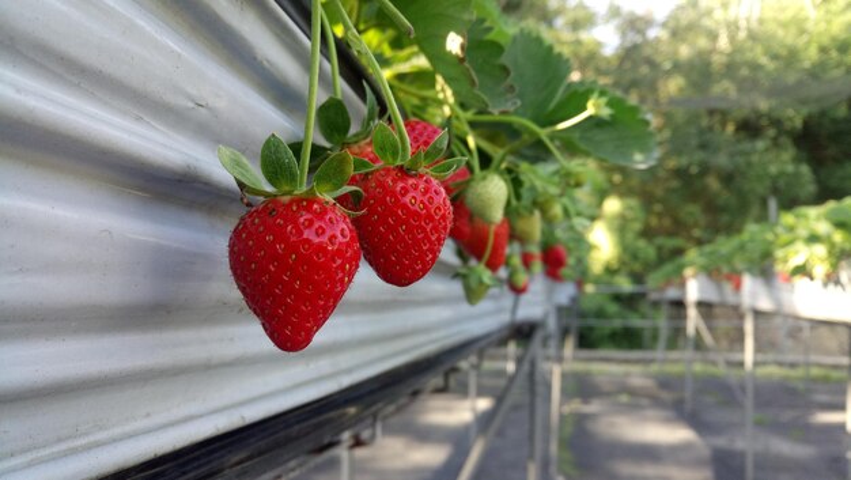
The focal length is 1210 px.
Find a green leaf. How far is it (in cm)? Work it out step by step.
Pixel: (604, 132)
Endpoints: (553, 106), (655, 151)
Span in the image = √((655 − 553)² + (151 − 106)²) = 111 px
True span ≈ 4.8 cm
Depth = focal length × true span / span in the image = 1210 × 4.8 / 111 = 52.3 cm
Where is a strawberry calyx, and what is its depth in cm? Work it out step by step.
Pixel: (288, 174)
Endpoints: (222, 165), (362, 191)
Span in the image = √((362 − 222)² + (191 − 165)²) = 142 px
True span ≈ 3.8 cm
Depth = focal length × true span / span in the image = 1210 × 3.8 / 142 = 32.4 cm
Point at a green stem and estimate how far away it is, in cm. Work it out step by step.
Pixel: (522, 125)
Endpoints: (469, 116), (567, 162)
Span in the image = √((567 − 469)² + (162 − 116)²) = 108 px
True span ≈ 4.5 cm
Depth = focal length × true span / span in the image = 1210 × 4.5 / 108 = 50.4 cm
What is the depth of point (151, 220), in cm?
33.9
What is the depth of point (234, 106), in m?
0.373
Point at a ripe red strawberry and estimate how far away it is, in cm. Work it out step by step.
Pixel: (294, 265)
Endpoints: (287, 351), (299, 197)
Span in the image = √((299 − 287)² + (351 − 197)²) = 154 px
True span ≈ 4.1 cm
Depth = focal length × true span / span in the image = 1210 × 4.1 / 154 = 32.2 cm
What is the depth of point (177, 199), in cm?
35.5
